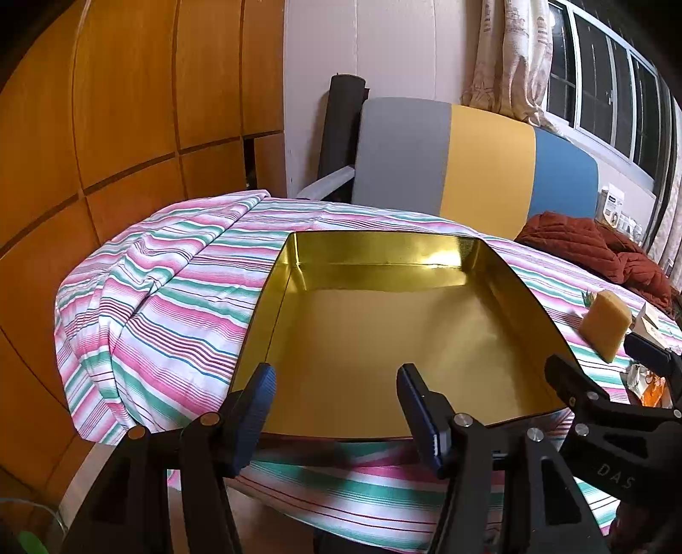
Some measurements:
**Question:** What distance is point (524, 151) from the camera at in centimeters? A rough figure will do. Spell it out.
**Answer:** Seventy centimetres

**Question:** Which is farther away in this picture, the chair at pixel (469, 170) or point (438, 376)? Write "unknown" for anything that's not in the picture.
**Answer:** The chair at pixel (469, 170)

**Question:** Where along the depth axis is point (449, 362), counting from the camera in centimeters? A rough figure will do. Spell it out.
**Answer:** Twenty-three centimetres

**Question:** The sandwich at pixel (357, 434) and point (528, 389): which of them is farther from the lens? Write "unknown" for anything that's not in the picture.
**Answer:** unknown

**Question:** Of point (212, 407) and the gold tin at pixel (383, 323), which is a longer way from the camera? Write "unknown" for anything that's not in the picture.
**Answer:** The gold tin at pixel (383, 323)

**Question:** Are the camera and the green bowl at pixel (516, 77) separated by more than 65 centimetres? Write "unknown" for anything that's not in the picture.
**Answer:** unknown

